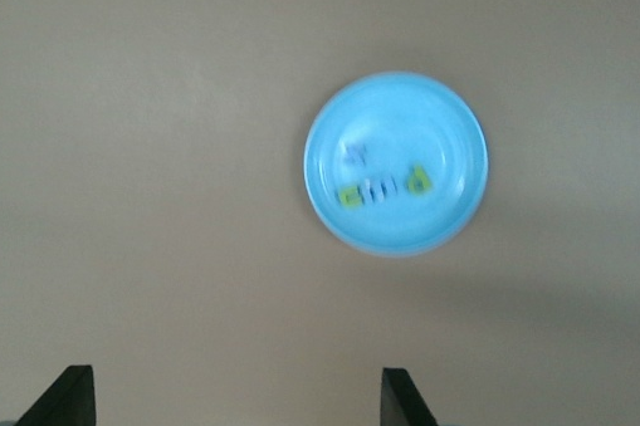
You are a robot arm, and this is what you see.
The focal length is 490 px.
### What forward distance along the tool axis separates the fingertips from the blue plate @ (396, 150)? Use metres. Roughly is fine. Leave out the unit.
0.41

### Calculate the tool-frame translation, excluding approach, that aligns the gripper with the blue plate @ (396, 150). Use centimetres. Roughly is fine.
right by 16 and up by 10

